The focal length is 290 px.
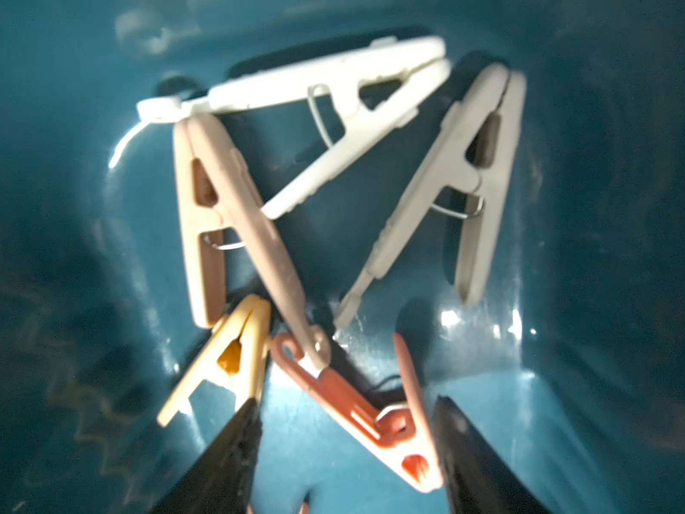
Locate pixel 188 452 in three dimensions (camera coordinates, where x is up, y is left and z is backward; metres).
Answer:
(-0.076, 0.064, -0.121)

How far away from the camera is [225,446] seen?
0.078 meters

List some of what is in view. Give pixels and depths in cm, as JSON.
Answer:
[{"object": "dark teal tray", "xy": [49, 222], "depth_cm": 8.1}, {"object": "salmon clothespin", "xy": [336, 389], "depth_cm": 10.0}, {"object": "tan clothespin", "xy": [226, 200], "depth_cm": 7.7}]

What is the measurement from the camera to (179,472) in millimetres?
118

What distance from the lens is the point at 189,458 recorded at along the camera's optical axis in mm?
122

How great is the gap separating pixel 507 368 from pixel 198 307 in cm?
10.6

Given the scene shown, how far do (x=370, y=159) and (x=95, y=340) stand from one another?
103 millimetres

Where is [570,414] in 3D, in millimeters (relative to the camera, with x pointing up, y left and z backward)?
(-46, -72, -92)

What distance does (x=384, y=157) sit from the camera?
0.084 metres

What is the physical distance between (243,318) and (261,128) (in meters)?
0.054

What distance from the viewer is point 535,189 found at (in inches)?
3.20

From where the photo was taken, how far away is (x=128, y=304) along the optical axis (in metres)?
0.101

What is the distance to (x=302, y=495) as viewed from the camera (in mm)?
129

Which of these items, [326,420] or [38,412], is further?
[326,420]

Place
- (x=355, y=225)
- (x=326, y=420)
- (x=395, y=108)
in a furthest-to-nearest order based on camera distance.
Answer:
(x=326, y=420), (x=355, y=225), (x=395, y=108)

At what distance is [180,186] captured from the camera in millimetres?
78

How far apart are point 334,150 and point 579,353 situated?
0.088 m

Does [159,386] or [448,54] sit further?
[159,386]
